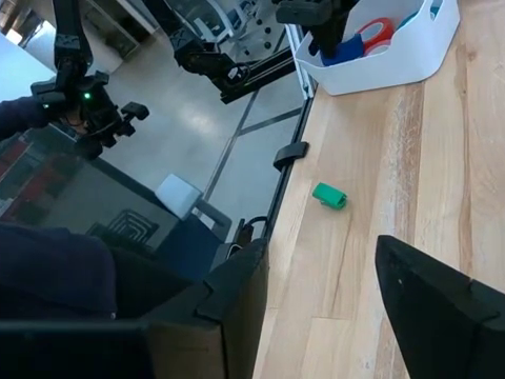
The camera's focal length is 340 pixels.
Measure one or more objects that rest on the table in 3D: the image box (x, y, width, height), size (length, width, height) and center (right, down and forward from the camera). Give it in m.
- green plastic block: [312, 183, 35, 27]; [0.030, 0.023, 0.022]; [0.089, 0.010, 0.379] m

